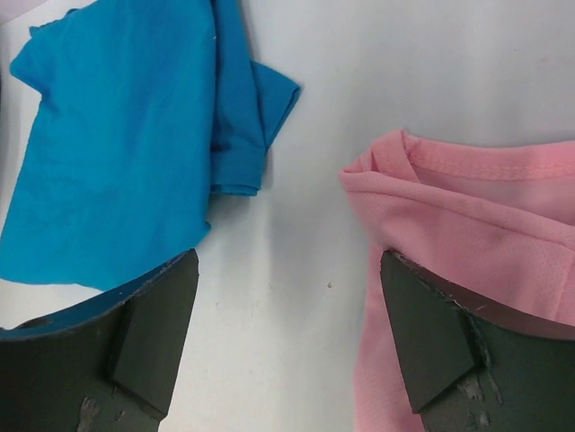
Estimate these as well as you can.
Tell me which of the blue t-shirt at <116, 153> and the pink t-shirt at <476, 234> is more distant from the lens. blue t-shirt
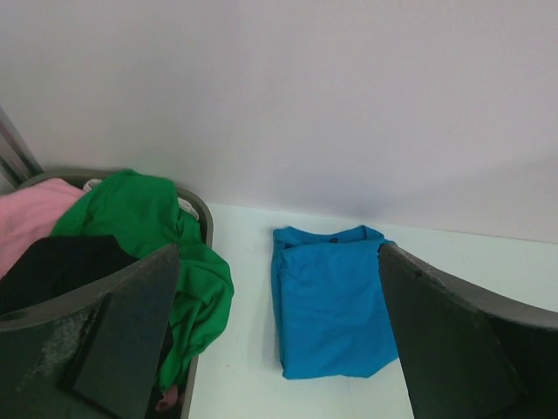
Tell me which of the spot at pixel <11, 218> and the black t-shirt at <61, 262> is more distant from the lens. spot at pixel <11, 218>
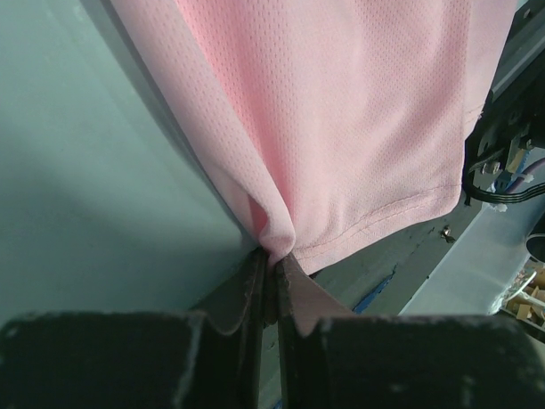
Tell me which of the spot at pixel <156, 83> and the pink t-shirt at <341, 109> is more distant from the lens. pink t-shirt at <341, 109>
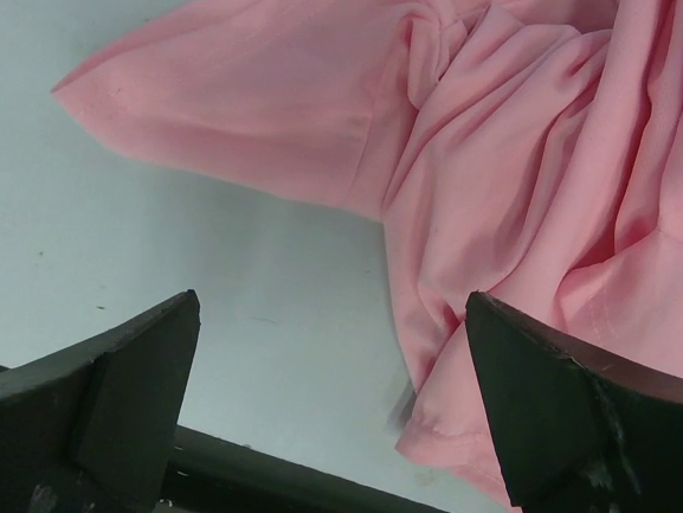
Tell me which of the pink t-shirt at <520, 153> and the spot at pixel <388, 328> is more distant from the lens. spot at pixel <388, 328>
